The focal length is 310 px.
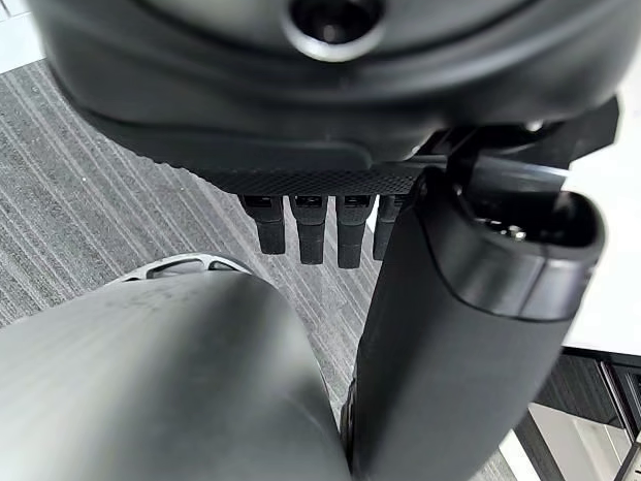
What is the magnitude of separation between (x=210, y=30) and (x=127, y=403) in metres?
0.073

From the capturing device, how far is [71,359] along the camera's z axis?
8.5cm

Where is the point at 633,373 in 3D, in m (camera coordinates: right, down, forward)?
(0.436, 0.185, 0.407)

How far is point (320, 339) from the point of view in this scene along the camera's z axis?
60.9cm

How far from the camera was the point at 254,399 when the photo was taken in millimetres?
74

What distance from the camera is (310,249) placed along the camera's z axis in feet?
0.600

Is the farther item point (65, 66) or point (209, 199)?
point (209, 199)

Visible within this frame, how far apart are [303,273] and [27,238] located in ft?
1.351

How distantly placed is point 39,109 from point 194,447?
0.614 metres

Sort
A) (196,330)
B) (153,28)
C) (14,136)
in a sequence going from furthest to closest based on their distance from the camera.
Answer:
1. (14,136)
2. (196,330)
3. (153,28)

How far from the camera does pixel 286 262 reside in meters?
0.597

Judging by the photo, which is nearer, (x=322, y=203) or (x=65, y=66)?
(x=65, y=66)

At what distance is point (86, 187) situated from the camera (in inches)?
19.33

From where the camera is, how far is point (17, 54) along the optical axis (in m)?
0.457

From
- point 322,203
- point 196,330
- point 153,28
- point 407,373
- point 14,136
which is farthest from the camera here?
point 14,136

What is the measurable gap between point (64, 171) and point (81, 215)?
0.219 feet

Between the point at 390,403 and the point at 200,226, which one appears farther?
the point at 200,226

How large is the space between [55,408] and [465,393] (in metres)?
0.088

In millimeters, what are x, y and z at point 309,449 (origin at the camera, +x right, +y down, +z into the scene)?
(-3, 49, 71)

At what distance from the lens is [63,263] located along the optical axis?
467mm

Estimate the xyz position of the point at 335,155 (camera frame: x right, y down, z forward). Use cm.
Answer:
(0.3, -1.7, 6.2)

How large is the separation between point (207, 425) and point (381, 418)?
0.140ft

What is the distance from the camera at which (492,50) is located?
41 mm
